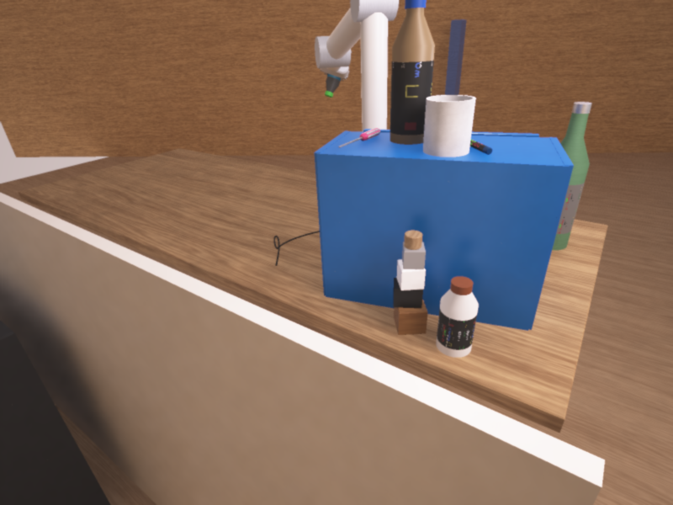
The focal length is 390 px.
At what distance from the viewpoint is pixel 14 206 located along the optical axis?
68.0 centimetres

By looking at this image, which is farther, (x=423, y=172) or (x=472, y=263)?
(x=472, y=263)

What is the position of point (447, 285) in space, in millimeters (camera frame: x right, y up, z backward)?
(184, -55, -649)

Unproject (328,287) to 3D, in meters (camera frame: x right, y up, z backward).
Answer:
(-0.015, -0.065, -0.733)

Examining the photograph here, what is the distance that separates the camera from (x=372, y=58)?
0.964 meters

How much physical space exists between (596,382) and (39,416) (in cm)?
163.0

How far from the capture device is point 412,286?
607 mm

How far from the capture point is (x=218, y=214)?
112.5 centimetres

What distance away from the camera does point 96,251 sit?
536 millimetres

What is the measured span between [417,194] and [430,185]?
0.023 metres

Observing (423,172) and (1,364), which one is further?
(1,364)

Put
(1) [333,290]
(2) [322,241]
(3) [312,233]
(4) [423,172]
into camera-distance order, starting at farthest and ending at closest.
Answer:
1. (3) [312,233]
2. (1) [333,290]
3. (2) [322,241]
4. (4) [423,172]

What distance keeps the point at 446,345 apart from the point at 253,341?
0.323m

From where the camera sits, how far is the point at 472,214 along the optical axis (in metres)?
0.580

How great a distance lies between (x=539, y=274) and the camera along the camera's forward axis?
59.0 centimetres

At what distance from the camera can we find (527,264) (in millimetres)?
588

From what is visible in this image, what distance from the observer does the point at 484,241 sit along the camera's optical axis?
23.38 inches

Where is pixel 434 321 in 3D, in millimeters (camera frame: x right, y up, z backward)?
(167, -117, -671)

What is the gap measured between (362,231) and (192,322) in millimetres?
312

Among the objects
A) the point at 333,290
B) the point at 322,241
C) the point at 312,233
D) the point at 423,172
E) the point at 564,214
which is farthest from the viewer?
the point at 312,233

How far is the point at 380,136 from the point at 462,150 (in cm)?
17.6

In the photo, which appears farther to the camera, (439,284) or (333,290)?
(333,290)

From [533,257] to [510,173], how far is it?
0.134 metres
